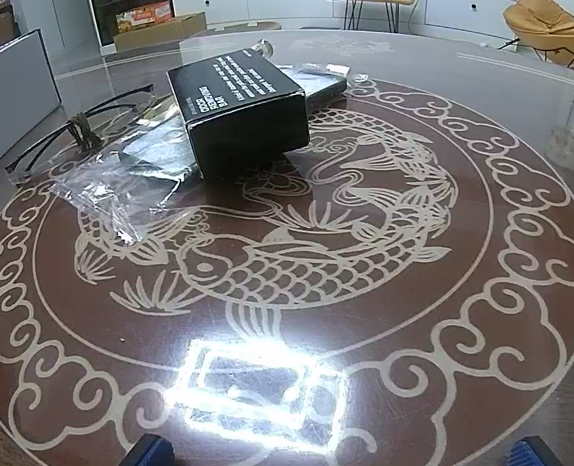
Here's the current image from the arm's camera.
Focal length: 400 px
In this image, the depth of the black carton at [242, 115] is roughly 7.7 inches.
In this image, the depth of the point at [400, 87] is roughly 12.5 inches.
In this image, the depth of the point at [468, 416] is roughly 4.4 inches.
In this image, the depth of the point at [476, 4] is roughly 84.1 inches.
